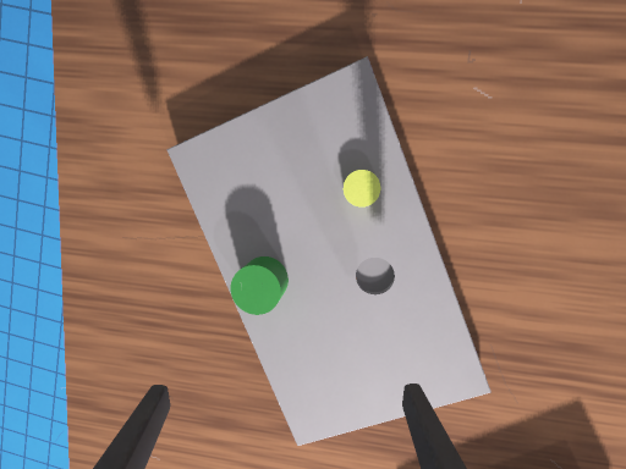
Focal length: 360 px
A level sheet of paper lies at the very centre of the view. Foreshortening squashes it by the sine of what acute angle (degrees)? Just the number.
78
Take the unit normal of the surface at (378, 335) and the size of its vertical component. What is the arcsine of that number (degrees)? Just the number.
90
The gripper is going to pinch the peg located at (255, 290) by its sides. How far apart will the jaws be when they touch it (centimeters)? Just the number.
2
